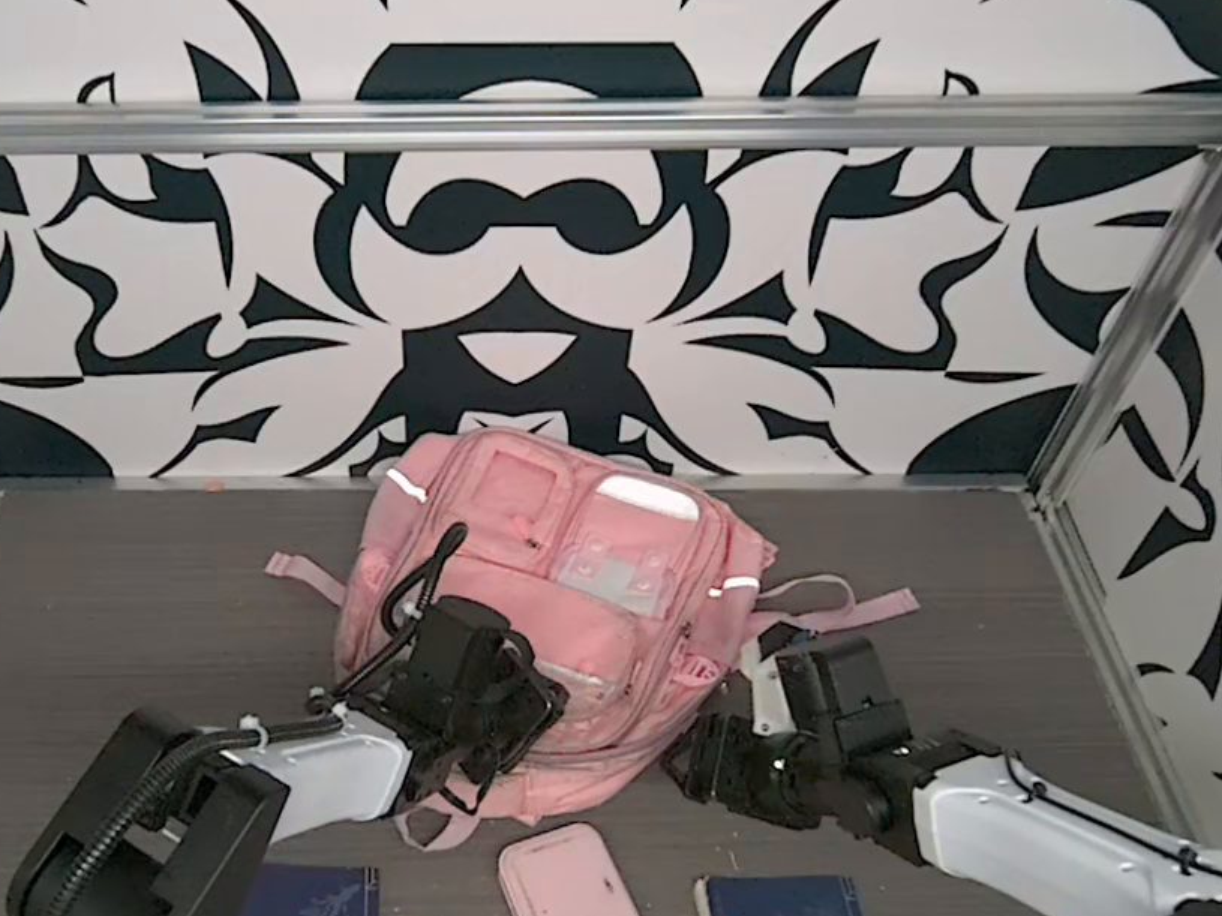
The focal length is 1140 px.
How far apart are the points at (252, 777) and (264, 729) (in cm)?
3.9
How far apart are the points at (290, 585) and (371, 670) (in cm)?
36.7
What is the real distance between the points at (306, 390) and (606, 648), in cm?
42.2
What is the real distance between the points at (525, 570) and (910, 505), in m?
0.463
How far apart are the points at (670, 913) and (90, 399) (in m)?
0.782
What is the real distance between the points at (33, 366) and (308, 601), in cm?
38.1
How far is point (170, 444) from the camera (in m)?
1.249
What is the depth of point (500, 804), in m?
0.955
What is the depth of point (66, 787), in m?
0.558
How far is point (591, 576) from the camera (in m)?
1.105
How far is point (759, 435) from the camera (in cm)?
124.8
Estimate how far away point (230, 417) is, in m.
1.212
